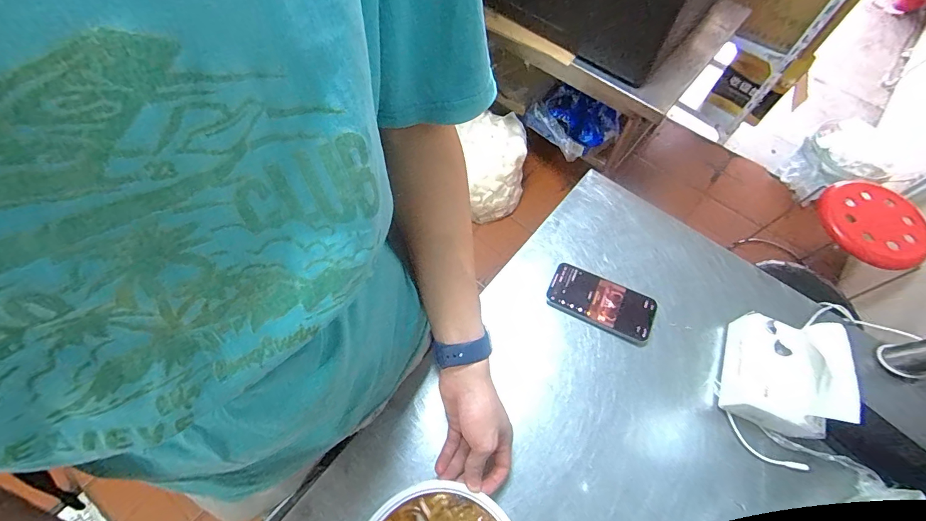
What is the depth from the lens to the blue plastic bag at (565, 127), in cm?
144.2
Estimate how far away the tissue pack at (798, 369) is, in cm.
48.6
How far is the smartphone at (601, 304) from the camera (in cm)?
55.7
